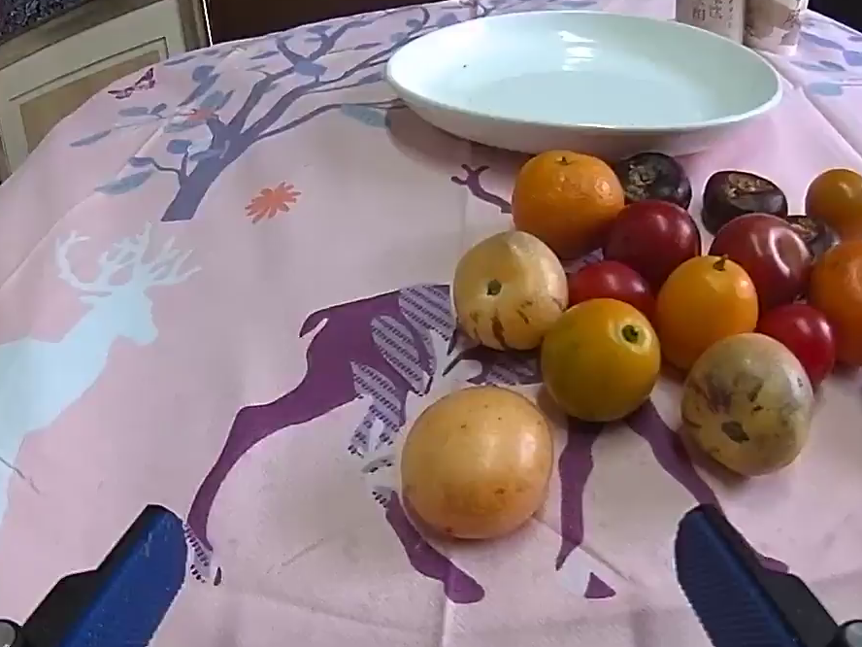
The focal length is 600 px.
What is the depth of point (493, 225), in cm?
27.0
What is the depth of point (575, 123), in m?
0.256
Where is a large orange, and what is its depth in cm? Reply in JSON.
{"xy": [861, 287], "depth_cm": 16.7}
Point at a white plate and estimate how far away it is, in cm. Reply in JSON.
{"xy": [608, 85], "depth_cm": 37.5}
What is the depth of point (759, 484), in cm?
15.8
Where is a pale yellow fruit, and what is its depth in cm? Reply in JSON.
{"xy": [511, 282], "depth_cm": 19.6}
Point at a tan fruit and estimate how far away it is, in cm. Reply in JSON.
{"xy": [747, 400], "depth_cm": 14.4}
